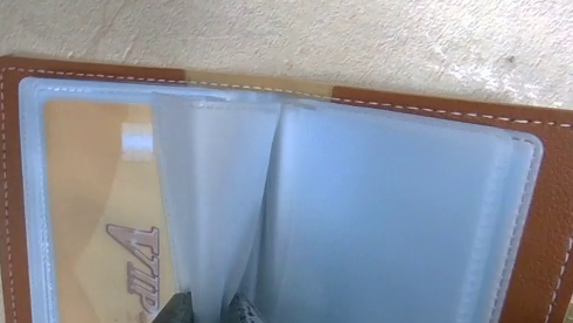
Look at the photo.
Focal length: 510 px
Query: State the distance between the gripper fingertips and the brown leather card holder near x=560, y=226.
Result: 3.7 inches
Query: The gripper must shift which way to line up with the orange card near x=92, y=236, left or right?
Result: Left
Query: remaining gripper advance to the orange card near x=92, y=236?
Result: 0.8 inches
